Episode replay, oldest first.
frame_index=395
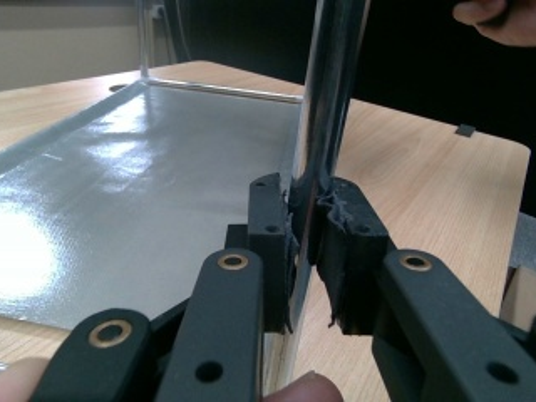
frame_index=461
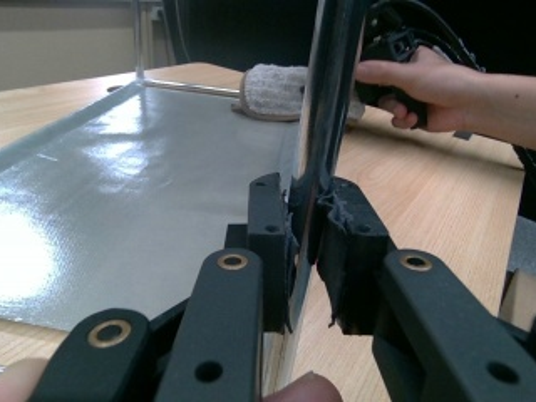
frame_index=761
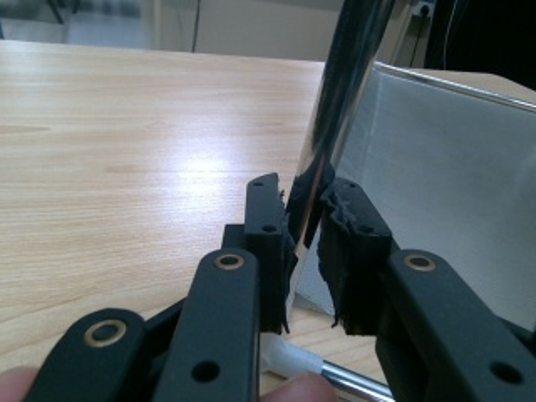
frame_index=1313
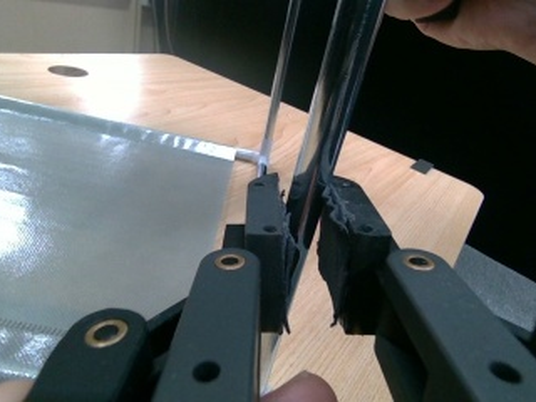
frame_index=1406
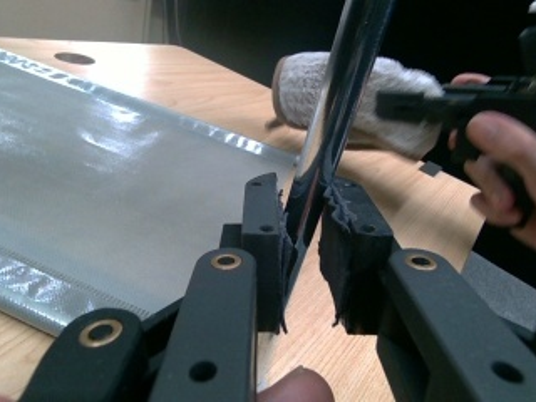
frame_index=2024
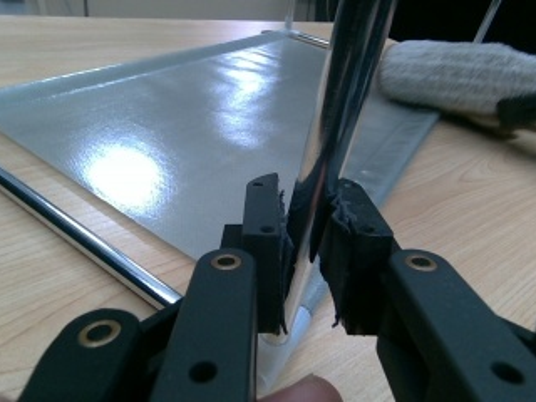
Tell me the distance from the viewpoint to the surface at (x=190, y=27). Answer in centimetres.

51.6 centimetres.

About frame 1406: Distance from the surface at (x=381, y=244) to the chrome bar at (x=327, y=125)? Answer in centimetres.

3.1 centimetres.

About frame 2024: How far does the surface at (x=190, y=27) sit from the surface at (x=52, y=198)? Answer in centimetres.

40.5 centimetres.

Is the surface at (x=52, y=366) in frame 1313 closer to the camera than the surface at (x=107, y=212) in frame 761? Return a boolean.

True

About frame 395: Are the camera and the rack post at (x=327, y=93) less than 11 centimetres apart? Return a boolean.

True

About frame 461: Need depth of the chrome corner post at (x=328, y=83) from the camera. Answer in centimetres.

8.1 centimetres.

